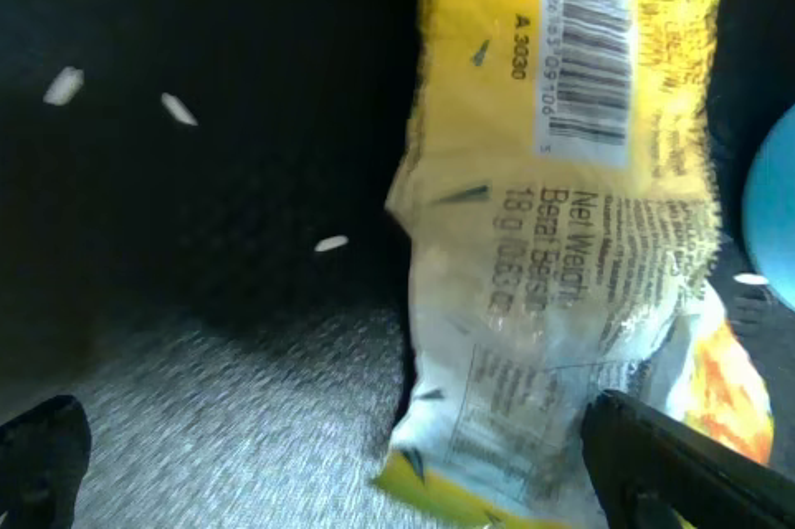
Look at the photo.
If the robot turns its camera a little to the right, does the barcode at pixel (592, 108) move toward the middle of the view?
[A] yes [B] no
[A] yes
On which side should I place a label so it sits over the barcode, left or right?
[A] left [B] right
[B] right
